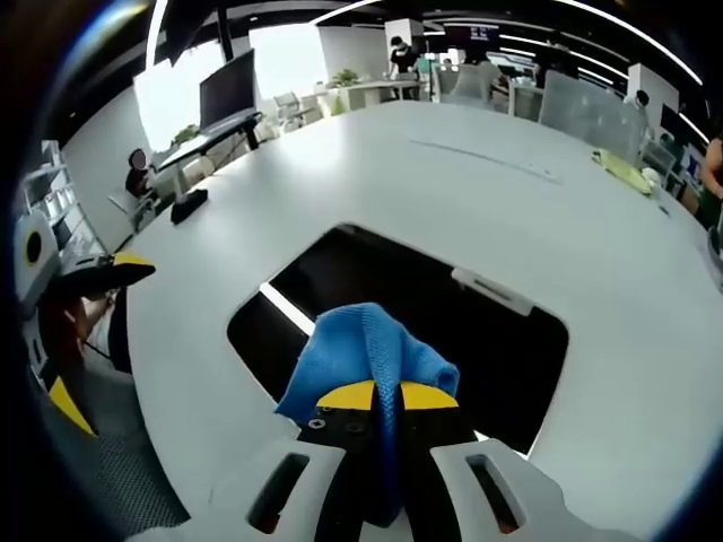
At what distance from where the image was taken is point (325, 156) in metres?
0.407

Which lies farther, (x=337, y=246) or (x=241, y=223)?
(x=241, y=223)

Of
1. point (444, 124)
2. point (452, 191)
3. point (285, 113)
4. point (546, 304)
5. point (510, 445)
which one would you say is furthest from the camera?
point (285, 113)

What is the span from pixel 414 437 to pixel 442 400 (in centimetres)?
2.5

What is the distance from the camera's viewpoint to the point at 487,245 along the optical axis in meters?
0.203

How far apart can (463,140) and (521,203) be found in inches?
9.91

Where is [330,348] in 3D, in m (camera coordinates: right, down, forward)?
(-0.026, 0.039, 0.125)

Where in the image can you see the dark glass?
(418, 326)

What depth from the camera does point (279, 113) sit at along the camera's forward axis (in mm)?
3171

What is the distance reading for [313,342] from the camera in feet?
0.416

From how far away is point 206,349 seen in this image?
0.523 feet

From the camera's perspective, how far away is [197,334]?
170 millimetres

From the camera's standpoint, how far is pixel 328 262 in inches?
7.97

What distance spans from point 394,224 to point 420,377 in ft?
0.536

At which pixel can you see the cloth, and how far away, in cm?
[364,356], 12.2 cm

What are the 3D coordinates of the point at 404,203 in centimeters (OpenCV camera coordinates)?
(3.2, -8.2, 26.0)

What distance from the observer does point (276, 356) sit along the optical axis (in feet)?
0.488

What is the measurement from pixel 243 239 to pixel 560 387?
13.38 inches

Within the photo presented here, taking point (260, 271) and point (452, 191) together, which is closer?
point (260, 271)
